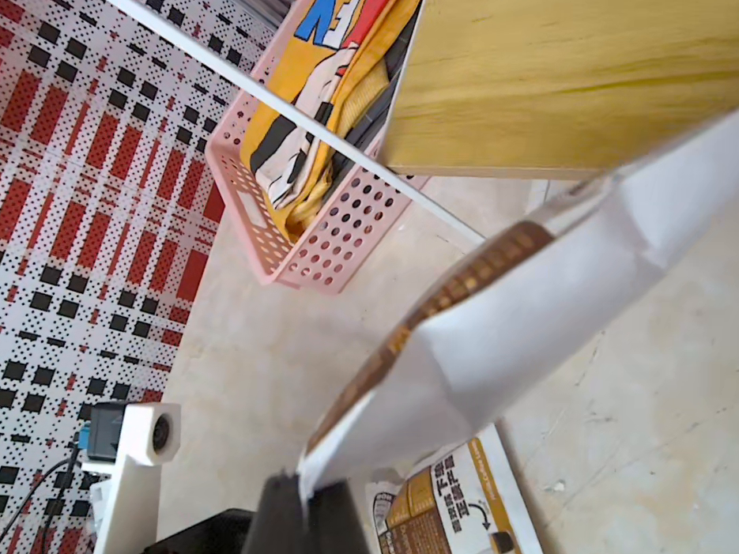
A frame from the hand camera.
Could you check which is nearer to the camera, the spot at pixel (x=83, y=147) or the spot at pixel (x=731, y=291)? the spot at pixel (x=731, y=291)
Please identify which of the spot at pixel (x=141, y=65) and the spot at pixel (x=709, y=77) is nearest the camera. the spot at pixel (x=709, y=77)
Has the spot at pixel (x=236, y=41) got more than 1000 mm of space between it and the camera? no
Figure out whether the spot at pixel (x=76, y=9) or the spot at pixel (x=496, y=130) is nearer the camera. the spot at pixel (x=496, y=130)
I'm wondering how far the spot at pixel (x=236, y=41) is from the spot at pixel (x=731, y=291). approximately 693 mm
